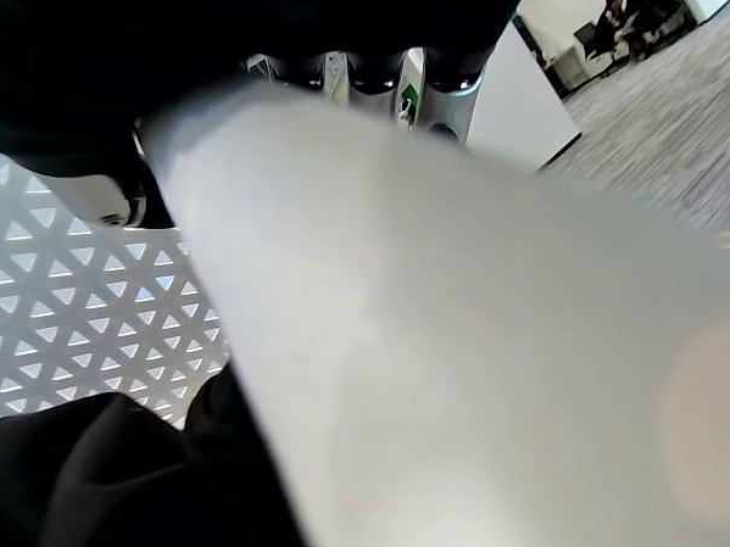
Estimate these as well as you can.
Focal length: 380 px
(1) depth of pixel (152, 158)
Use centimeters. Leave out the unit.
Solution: 8.8
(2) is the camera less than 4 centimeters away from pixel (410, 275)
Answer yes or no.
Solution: No.
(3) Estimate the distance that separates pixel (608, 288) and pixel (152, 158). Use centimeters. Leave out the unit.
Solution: 9.8
